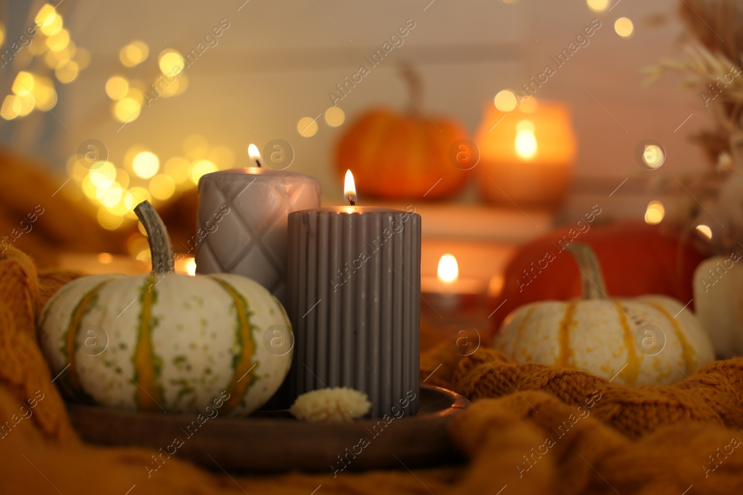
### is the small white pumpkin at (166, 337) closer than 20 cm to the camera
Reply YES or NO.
NO

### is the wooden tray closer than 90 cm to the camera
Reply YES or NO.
YES

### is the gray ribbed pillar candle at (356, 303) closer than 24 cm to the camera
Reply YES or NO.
NO

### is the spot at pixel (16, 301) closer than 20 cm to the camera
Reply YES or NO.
NO

